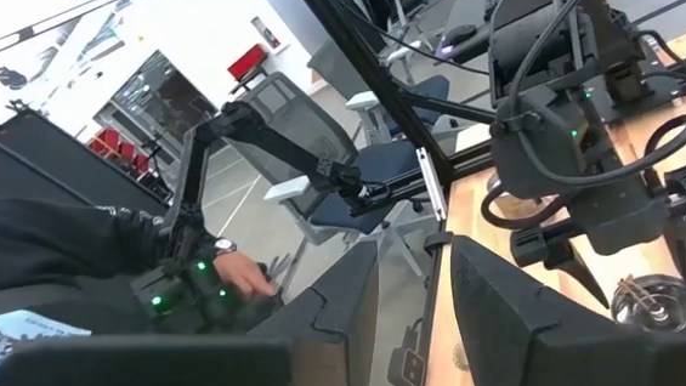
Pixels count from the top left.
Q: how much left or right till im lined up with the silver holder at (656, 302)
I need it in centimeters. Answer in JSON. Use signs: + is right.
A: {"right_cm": 24.3}
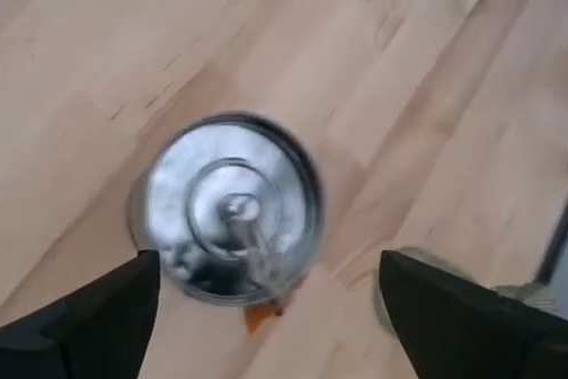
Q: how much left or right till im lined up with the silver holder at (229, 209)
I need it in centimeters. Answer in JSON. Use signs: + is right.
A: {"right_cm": -1.5}
